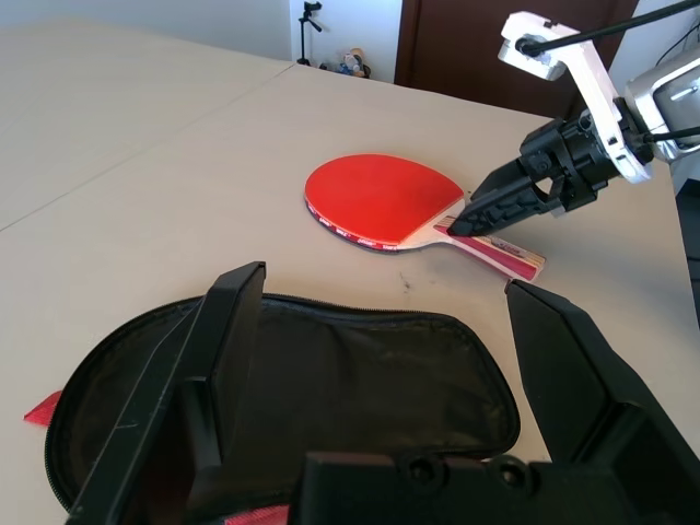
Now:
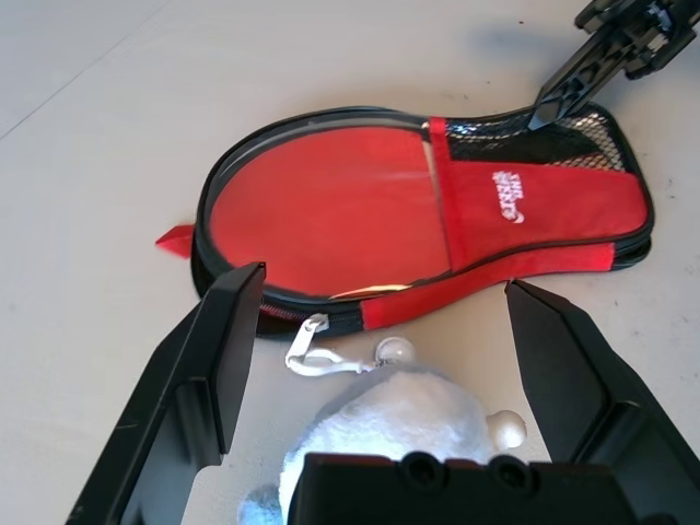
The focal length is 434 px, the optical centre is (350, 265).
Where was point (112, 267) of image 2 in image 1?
out of view
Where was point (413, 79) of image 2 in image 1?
[325, 250]
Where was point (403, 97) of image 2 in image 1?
[313, 270]
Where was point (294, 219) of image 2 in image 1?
hidden
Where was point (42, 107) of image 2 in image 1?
out of view
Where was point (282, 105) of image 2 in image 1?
[187, 273]
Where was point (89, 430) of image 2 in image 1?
out of view
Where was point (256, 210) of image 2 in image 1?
hidden
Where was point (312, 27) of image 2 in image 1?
[226, 191]
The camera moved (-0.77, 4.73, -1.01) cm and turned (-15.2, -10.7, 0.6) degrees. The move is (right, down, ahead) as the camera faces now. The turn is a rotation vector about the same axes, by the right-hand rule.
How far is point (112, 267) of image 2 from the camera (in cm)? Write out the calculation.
Match in image 1: out of view, so can't triangulate
Depth by eye ≈ 27.6 cm
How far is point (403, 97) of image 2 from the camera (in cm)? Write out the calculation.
Match in image 1: (313, 270)
Lens distortion: small
Corrected for the turn = (313, 270) rotated by (15.2, 10.7, -0.6) degrees = (394, 152)
Disparity in y = 152 − 97 = 55 px
Pixels from centre = 152 − 265 = -113 px
Depth = (focal length × move down − pixels from centre × move ahead) ÷ disparity = (434 × 4.73 − (-113) × (-1.01)) ÷ 55 = (2052.82 − 114.13) ÷ 55 = 1938.69 ÷ 55 = 35.2 cm
